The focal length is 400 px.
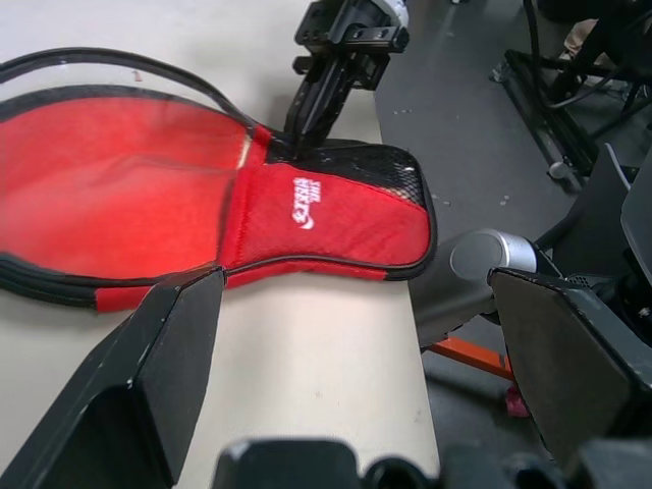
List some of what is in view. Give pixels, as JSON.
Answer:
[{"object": "mesh pocket", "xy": [381, 165]}]

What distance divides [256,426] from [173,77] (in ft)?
0.826

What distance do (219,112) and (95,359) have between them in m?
0.245

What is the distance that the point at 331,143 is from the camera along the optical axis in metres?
0.291

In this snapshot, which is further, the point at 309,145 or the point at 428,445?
the point at 309,145

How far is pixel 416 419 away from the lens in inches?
7.92

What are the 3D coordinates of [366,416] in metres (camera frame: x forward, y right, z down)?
(0.198, 0.019, 0.084)

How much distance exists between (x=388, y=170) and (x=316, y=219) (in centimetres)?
7.1

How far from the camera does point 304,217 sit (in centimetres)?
23.5

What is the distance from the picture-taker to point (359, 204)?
0.249 meters

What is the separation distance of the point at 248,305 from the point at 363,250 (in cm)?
7.3

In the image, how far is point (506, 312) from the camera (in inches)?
3.82

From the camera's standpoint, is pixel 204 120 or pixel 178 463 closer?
pixel 178 463

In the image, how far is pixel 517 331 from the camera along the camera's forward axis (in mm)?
92

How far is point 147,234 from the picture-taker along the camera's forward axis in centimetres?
20.7

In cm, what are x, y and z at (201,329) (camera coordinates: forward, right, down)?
(8.4, -2.6, 1.7)

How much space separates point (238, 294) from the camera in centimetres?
22.5
